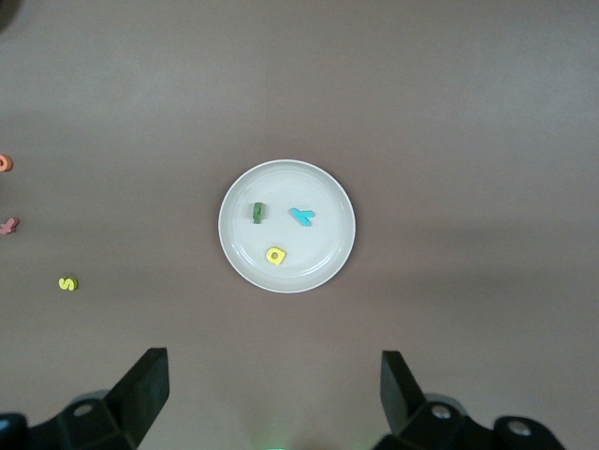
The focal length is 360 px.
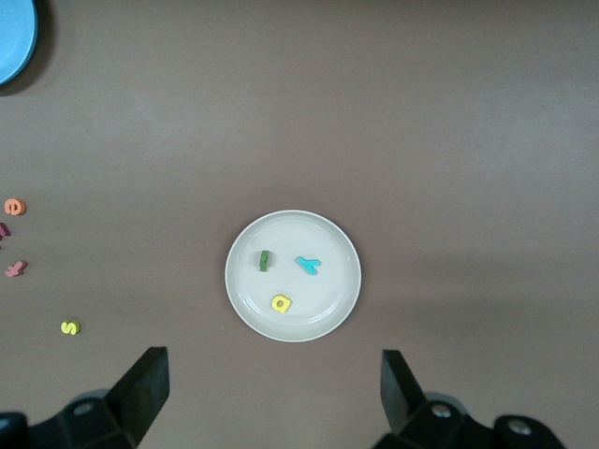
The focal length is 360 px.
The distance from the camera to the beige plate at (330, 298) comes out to 55.1 cm.
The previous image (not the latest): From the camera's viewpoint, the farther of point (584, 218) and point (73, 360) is point (73, 360).
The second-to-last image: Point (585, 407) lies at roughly 60.1 cm from the camera.
